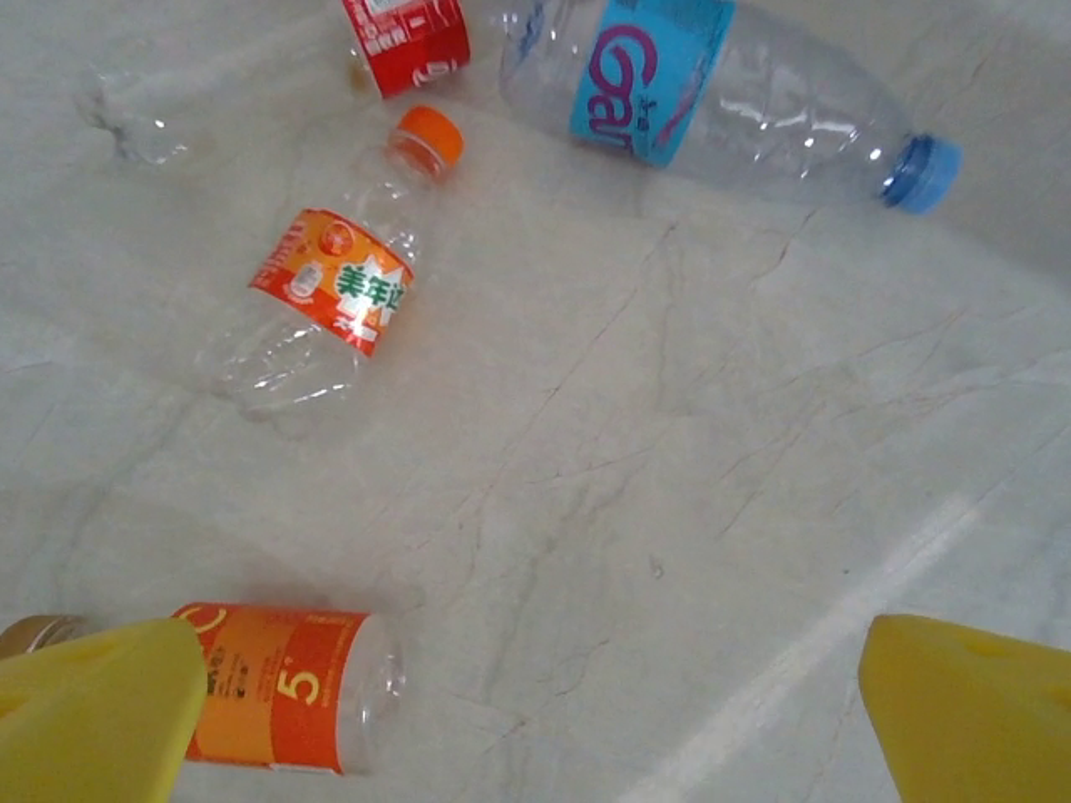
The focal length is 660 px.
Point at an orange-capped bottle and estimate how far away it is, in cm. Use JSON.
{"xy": [335, 285], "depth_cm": 25.7}
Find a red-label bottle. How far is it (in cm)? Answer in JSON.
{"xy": [402, 37], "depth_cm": 27.6}
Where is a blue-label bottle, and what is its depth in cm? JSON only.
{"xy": [703, 92], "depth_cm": 25.4}
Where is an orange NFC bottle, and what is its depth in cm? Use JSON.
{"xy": [276, 688], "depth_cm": 22.8}
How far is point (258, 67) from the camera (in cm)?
32.9
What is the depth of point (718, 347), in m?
0.306
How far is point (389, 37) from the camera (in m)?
0.274
